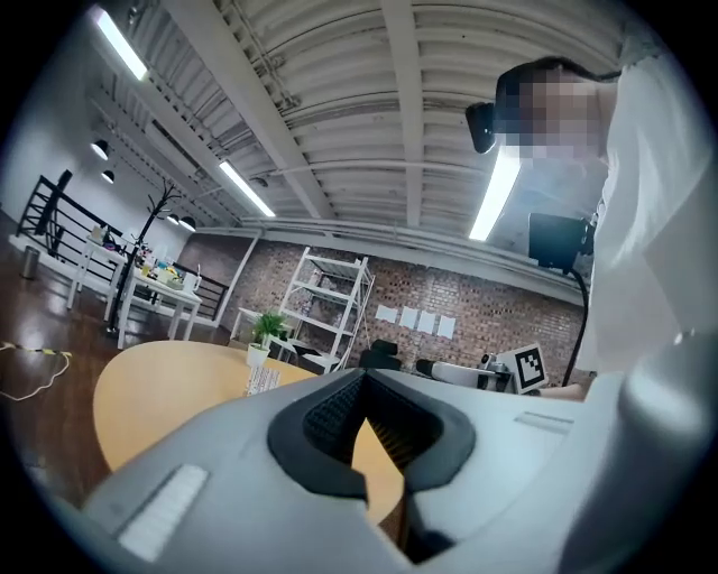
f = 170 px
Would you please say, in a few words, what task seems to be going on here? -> Apparently operating or testing a robotic gripper
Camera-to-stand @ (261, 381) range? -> The camera is 0.4 meters from the stand @ (261, 381).
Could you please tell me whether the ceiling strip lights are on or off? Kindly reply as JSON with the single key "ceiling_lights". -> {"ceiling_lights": "on"}
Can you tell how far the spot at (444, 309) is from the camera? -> 2.4 meters.
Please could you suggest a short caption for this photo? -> Gripper's view of a brick-walled workspace
